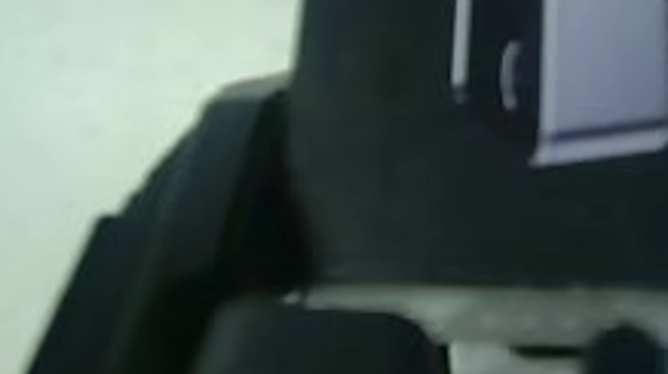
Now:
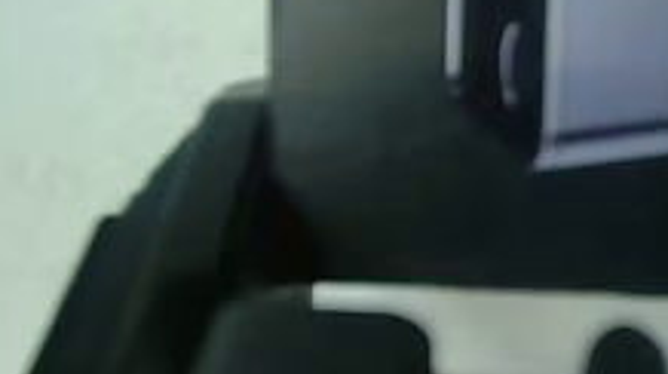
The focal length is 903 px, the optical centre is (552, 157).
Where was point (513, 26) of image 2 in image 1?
moved
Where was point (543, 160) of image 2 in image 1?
moved
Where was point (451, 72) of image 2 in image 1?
moved
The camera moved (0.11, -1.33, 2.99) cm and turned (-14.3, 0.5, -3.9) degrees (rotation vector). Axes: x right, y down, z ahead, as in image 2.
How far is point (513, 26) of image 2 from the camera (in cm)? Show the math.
Same point in image 1: it moved, so can't triangulate
Estimated depth ≈ 9.1 cm
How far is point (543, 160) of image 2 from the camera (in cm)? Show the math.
Same point in image 1: it moved, so can't triangulate
Estimated depth ≈ 9.3 cm
